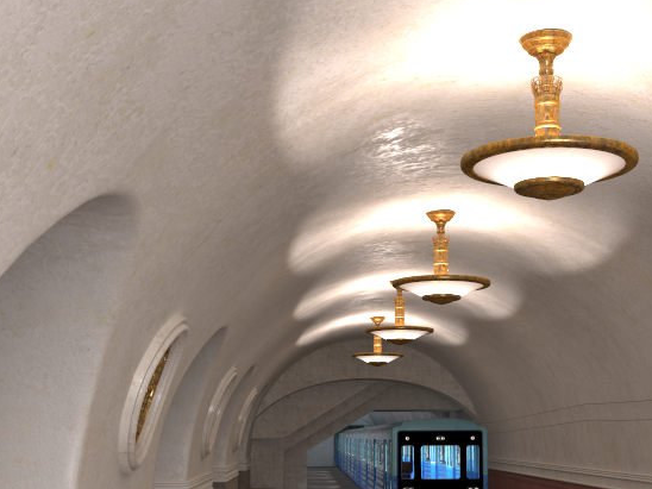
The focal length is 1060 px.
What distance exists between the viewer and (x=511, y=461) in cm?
2137

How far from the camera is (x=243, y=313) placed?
11372 mm

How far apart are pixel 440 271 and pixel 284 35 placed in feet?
19.9

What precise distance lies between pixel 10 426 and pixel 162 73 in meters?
2.90

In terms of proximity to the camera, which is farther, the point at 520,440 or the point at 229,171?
the point at 520,440

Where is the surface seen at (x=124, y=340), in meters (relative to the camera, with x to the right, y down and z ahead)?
(-1.24, 0.60, 6.60)

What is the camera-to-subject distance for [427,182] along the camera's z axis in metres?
9.49

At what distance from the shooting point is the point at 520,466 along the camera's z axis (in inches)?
803

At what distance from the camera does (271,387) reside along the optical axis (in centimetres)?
2474

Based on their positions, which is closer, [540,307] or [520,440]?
[540,307]

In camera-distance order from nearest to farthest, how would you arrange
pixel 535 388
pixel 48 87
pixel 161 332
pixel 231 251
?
pixel 48 87
pixel 161 332
pixel 231 251
pixel 535 388

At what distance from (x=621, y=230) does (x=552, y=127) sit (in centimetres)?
397

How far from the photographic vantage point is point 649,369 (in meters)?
11.8

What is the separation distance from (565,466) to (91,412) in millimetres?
11980

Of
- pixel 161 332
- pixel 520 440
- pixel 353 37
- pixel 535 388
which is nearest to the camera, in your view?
pixel 353 37

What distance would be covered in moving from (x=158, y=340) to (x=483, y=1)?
3.47m

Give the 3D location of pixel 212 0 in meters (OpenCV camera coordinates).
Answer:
(-0.42, -0.91, 4.05)

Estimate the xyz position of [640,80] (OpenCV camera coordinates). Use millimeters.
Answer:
(1981, -1036, 6560)

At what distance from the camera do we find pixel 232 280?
9.23m

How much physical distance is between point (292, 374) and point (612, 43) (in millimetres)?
19334

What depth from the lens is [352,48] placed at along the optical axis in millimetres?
5573

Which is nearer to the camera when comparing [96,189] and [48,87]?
[48,87]

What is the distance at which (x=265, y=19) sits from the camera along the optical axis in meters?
4.57
